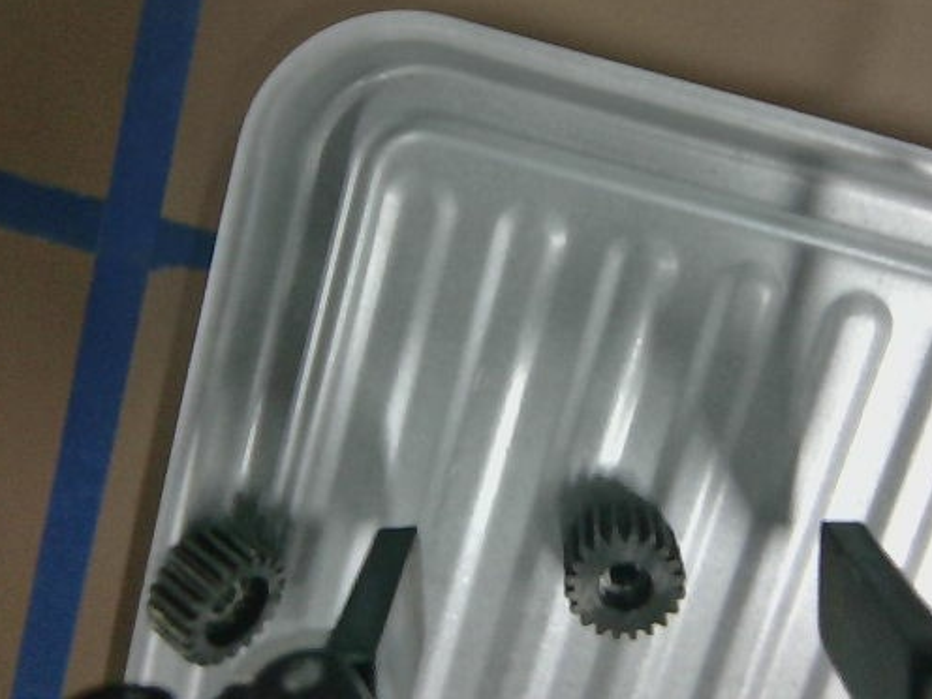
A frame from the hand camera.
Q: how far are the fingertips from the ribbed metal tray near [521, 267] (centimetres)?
Something like 5.7 cm.
